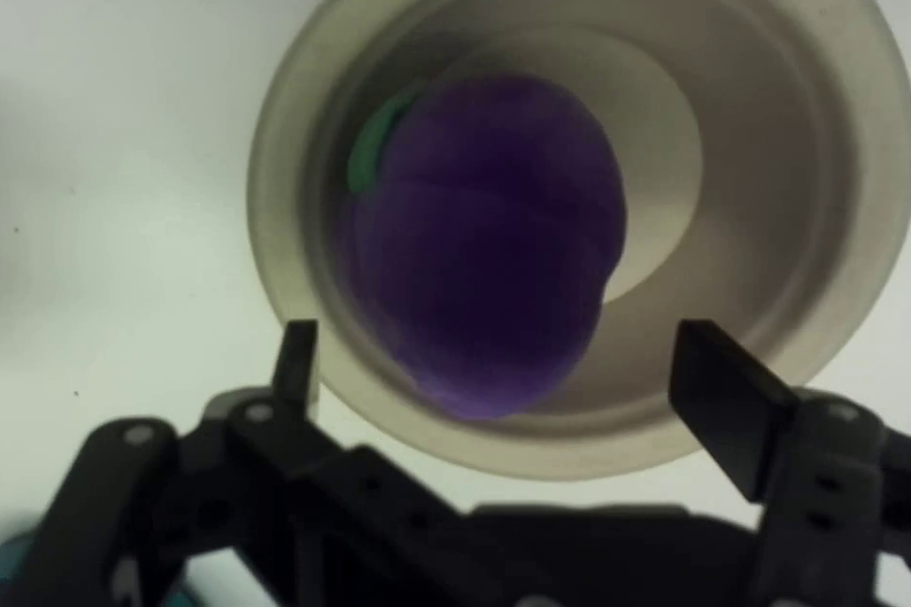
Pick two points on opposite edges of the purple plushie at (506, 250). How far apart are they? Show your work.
Physical size ≈ 5.7 cm
Edge pixels: (376, 173), (600, 306)
Size in pixels = √((600 - 376)² + (306 - 173)²) = 261 px
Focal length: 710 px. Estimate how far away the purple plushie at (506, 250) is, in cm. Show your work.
Depth = focal length × physical size / size in pixels = 710 × 5.7 / 261 = 15.5 cm
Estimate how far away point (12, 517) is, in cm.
30.0
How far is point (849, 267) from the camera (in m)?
0.167
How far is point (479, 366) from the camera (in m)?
0.146
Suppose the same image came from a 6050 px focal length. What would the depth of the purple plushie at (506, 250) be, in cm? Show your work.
Depth = focal length × physical size / size in pixels = 6050 × 5.7 / 261 = 132.1 cm
